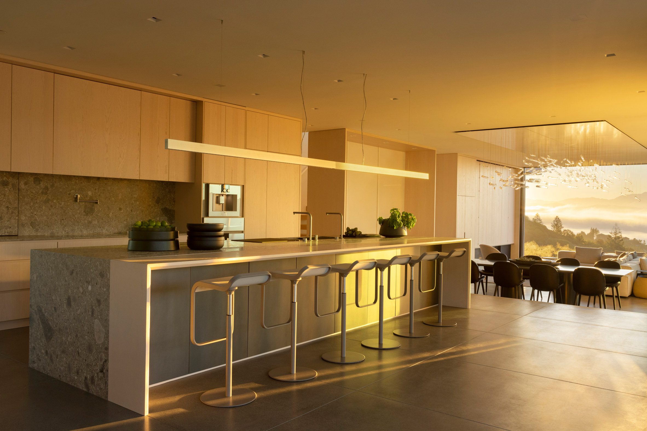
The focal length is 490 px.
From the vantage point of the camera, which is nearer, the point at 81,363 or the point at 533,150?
the point at 81,363

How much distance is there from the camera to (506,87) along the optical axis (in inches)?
216

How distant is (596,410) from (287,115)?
18.6 ft

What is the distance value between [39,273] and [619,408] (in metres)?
3.96

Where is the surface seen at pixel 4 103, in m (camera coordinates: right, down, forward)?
(-3.07, -1.08, 4.69)

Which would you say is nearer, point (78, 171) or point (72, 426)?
point (72, 426)

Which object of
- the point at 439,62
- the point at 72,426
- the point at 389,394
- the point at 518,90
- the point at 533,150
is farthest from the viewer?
the point at 533,150

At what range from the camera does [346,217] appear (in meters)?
8.95

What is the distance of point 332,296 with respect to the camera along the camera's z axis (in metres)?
4.71

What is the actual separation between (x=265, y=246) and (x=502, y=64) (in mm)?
2832

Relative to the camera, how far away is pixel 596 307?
311 inches

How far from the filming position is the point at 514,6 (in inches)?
133

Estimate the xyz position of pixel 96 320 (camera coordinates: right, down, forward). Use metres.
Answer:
(-1.42, 0.66, 3.06)

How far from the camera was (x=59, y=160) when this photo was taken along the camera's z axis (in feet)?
16.8

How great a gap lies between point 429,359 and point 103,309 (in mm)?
2471

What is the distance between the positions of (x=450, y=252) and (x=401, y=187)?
5.81 metres

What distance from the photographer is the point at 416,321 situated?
213 inches

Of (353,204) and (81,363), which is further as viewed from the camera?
(353,204)

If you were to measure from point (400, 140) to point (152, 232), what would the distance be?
7049 mm

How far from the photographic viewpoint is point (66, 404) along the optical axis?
2.91 meters

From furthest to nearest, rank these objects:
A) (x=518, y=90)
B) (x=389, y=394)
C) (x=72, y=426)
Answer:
(x=518, y=90)
(x=389, y=394)
(x=72, y=426)

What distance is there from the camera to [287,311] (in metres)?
4.23

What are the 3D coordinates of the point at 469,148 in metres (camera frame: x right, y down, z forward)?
(3.23, -1.49, 10.80)
